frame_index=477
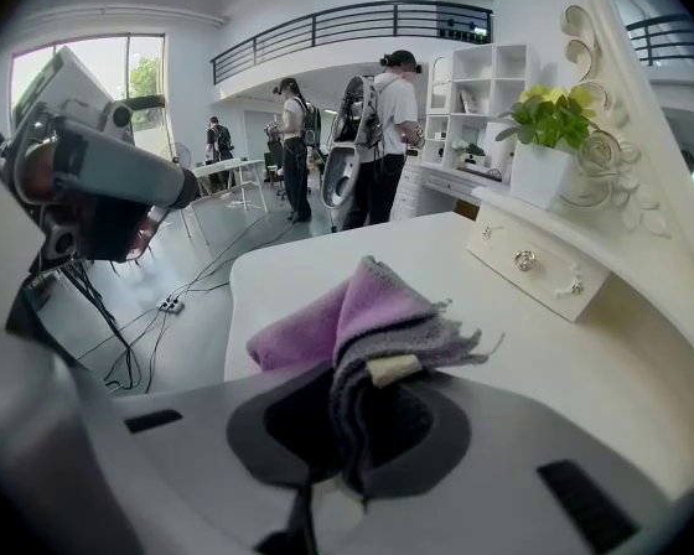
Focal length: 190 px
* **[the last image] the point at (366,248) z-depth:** 0.25 m
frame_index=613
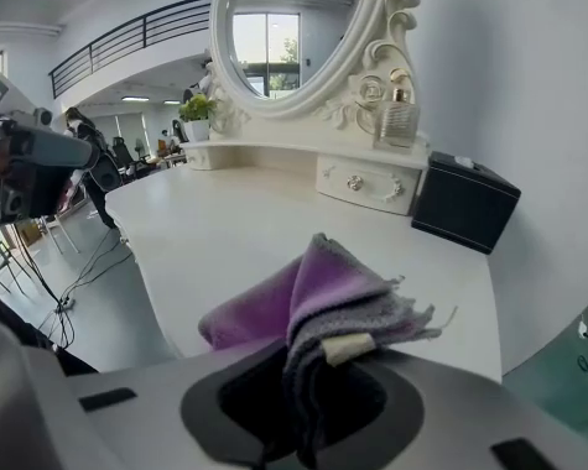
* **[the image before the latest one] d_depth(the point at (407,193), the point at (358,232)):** 1.35 m
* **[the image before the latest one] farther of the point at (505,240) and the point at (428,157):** The point at (428,157)
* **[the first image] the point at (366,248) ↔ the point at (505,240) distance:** 0.18 m
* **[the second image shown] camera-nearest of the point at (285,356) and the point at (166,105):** The point at (285,356)
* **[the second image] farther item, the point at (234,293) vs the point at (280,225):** The point at (280,225)
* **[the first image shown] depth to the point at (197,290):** 1.26 m
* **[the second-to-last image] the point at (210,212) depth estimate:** 2.64 m
